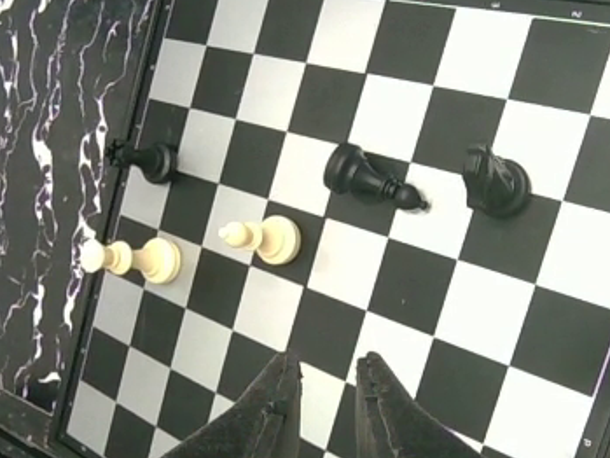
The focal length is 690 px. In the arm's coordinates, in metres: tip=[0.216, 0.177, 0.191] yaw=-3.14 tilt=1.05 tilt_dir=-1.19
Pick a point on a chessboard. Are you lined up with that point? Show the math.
Chessboard: at (519, 324)
Spot straight below the gripper: (532, 351)
Offset right in the picture ≈ -0.005 m
Offset up in the picture ≈ 0.011 m
Picture right, in the arm's axes = (cos(yaw), sin(yaw)) = (cos(-3.14), sin(-3.14)) = (-1.000, -0.002)
Picture up, in the arm's axes = (-sin(yaw), cos(yaw)) = (0.002, -1.000)
Move = offset right * picture right + offset up * picture up = -0.005 * (-1.000, -0.002) + 0.011 * (0.002, -1.000) = (0.005, -0.011) m
Goal = tip + move = (0.216, 0.177) + (0.005, -0.011) = (0.221, 0.166) m
Distance to move = sqrt(0.005^2 + (-0.011)^2) = 0.012 m
Lined up (within 0.02 m)? 0.012 < 0.02, so yes
